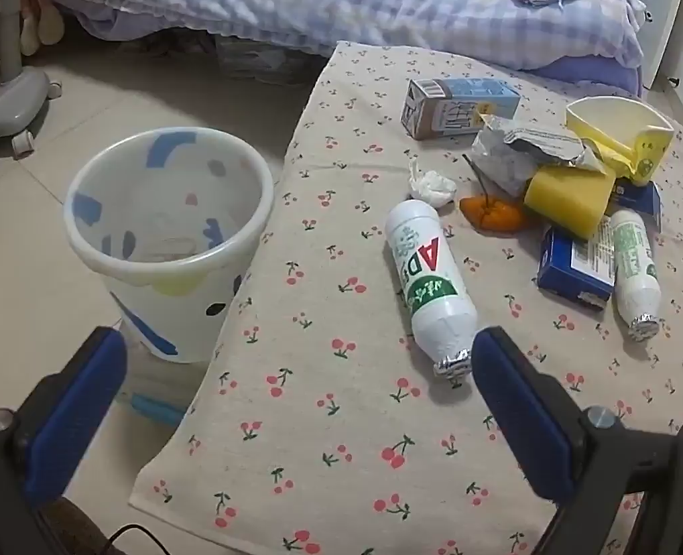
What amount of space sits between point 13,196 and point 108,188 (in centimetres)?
59.4

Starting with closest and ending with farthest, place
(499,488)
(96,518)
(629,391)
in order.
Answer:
(499,488) < (629,391) < (96,518)

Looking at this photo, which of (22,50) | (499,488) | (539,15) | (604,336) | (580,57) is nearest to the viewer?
(499,488)

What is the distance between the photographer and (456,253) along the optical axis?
28.6cm

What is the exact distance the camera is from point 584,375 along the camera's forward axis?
229 millimetres

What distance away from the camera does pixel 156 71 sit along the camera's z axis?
1051 mm

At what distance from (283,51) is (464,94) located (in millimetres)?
793

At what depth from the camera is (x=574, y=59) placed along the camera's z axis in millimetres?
477

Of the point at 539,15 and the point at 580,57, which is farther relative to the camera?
the point at 580,57

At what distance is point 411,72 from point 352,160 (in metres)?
0.206

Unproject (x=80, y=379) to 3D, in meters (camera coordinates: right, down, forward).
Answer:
(-0.055, 0.024, 0.075)

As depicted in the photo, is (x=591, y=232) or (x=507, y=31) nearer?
(x=591, y=232)

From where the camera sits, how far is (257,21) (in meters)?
0.665

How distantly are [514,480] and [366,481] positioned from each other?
3.12 inches

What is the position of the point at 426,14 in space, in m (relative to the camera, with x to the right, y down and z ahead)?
(0.142, -0.395, 0.531)

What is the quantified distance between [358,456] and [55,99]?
4.225 feet

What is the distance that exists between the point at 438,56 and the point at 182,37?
0.999 meters

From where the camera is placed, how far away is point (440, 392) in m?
0.219

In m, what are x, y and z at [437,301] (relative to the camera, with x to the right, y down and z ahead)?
(0.051, 0.014, 0.216)

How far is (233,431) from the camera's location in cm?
20.3

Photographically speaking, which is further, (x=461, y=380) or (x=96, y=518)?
(x=96, y=518)

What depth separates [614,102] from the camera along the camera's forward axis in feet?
0.991

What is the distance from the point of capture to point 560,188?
26.0cm
